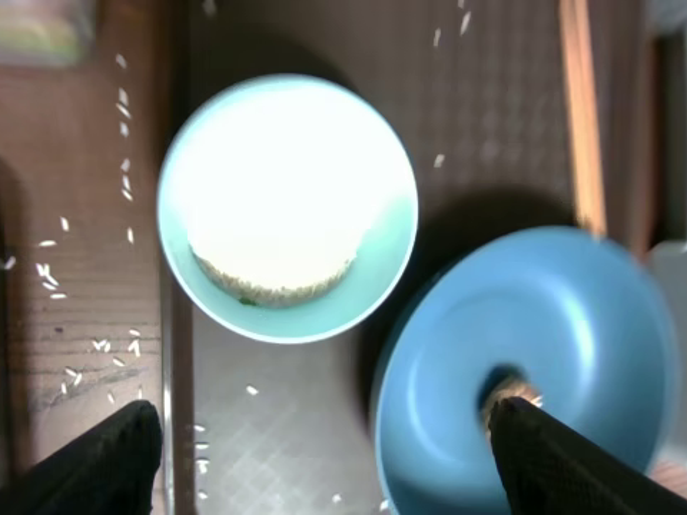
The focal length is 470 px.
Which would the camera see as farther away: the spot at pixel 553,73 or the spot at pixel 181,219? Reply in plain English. Between the spot at pixel 553,73 and the spot at pixel 181,219, the object deeper in the scene is the spot at pixel 553,73.
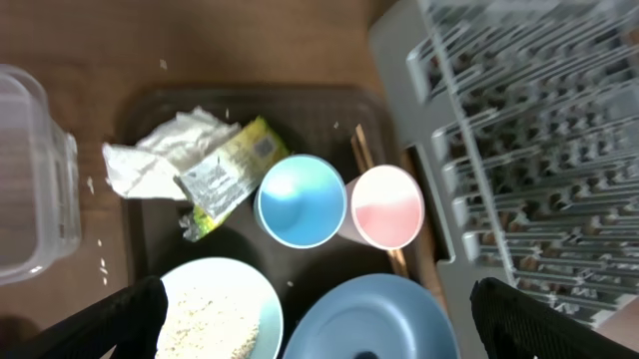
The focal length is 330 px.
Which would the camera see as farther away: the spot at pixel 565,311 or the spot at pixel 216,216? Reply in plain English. Between the spot at pixel 565,311 and the spot at pixel 216,216, the object deeper in the scene is the spot at pixel 565,311.
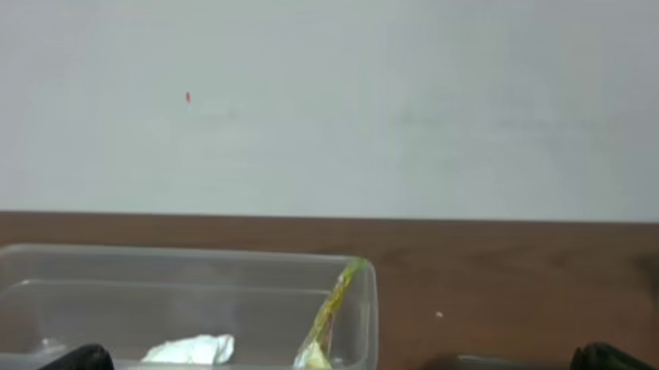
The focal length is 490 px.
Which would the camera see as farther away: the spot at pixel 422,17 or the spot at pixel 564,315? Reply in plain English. Between the spot at pixel 422,17 and the spot at pixel 564,315, the object deeper in the scene is the spot at pixel 422,17.
